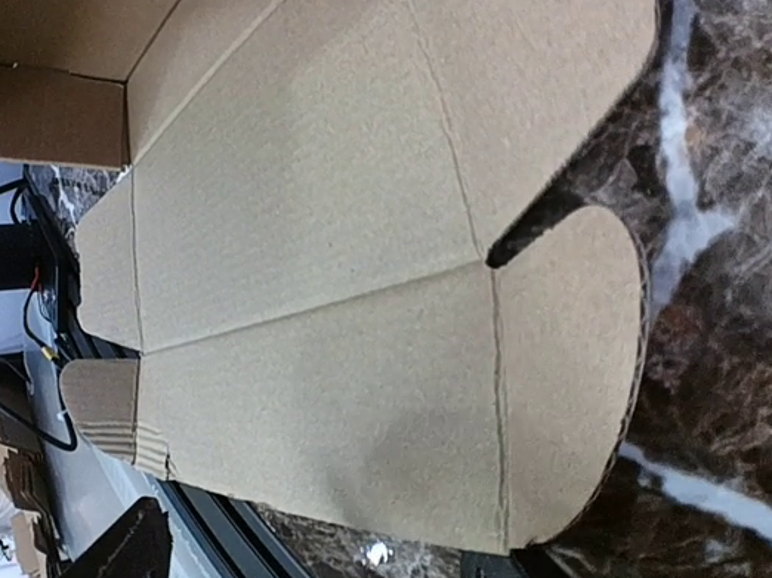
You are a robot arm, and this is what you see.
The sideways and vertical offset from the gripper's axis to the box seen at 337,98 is 5 mm to the right and 74 mm up.
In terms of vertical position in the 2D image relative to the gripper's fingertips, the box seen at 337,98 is further up.
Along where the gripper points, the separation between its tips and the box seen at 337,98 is 60 mm.
